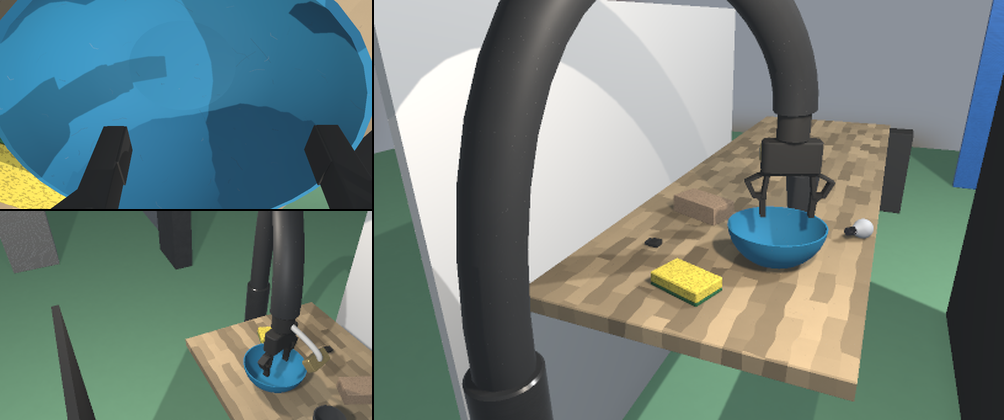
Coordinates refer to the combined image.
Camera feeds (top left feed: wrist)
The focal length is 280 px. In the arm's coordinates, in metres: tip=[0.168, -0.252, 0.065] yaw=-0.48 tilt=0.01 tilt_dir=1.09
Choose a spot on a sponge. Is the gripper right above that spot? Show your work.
Sponge: at (23, 185)
Where the gripper would land: (209, 49)
Offset right in the picture ≈ -0.155 m
Offset up in the picture ≈ -0.117 m
Picture right, in the arm's axes = (cos(yaw), sin(yaw)) = (cos(-0.48), sin(-0.48)) = (0.887, -0.462)
Picture up, in the arm's axes = (-sin(yaw), cos(yaw)) = (0.462, 0.887)
Move = offset right * picture right + offset up * picture up = -0.155 * (0.887, -0.462) + (-0.117) * (0.462, 0.887) = (-0.192, -0.032) m
Goal = tip + move = (0.168, -0.252) + (-0.192, -0.032) = (-0.024, -0.284) m
Distance to move = sqrt((-0.192)^2 + (-0.032)^2) = 0.195 m
Lined up (within 0.02 m)? 0.195 >= 0.02, so no
